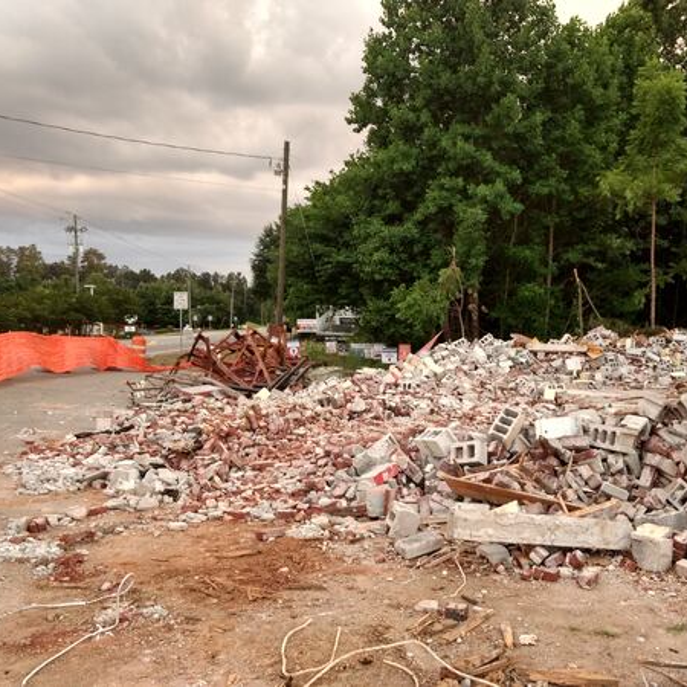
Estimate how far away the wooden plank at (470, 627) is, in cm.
452.0
